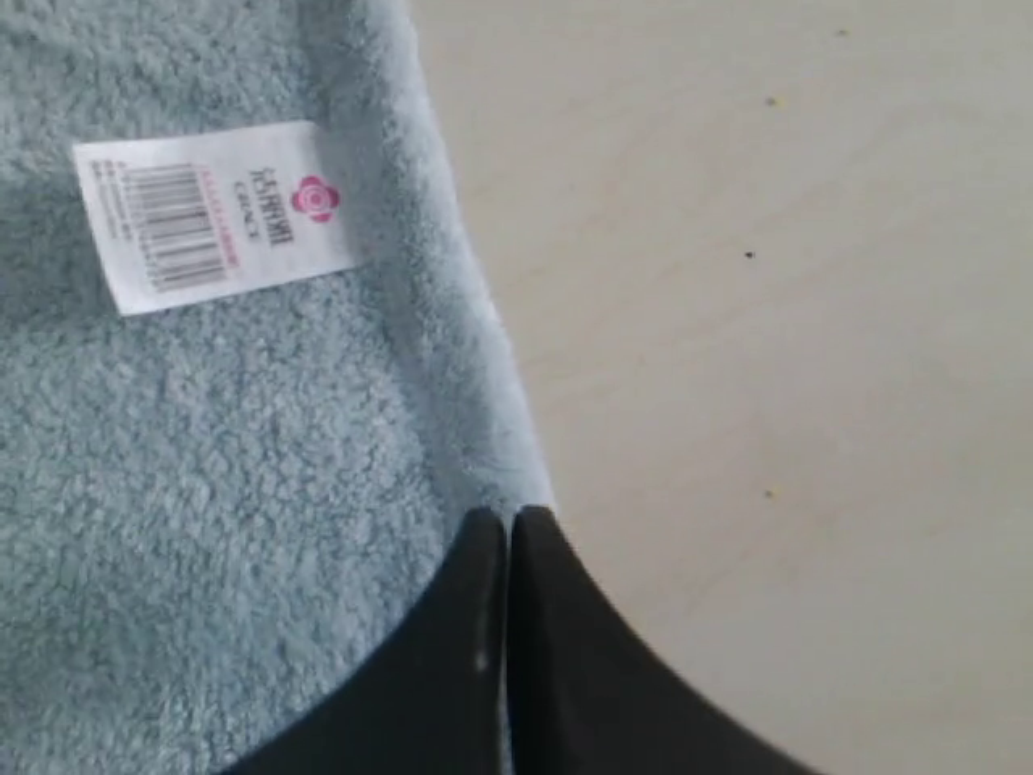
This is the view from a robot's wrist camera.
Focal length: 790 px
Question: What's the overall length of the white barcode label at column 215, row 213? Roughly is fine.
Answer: 2 inches.

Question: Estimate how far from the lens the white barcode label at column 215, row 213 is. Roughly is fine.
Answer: 6 inches.

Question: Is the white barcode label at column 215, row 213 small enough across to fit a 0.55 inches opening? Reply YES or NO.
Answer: NO.

